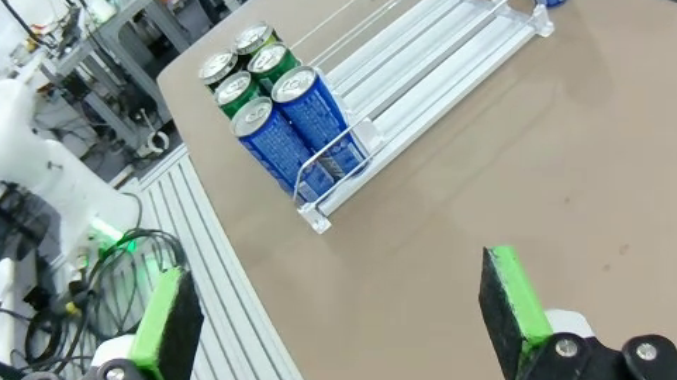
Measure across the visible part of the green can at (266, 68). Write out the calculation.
Real size ≈ 4.9 cm
Opposite edges: (255, 79), (287, 50)
Size in the image = √((287 − 255)² + (79 − 50)²) = 43 px
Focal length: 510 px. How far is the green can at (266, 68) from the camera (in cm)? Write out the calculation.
Distance from the camera = focal length × real size ÷ size in the image = 510 × 4.9 ÷ 43 = 58.1 cm
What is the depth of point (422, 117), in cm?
59.3
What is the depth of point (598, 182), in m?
0.44
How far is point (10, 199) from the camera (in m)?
2.99
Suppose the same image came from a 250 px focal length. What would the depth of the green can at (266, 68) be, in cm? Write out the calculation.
Distance from the camera = focal length × real size ÷ size in the image = 250 × 4.9 ÷ 43 = 28.5 cm
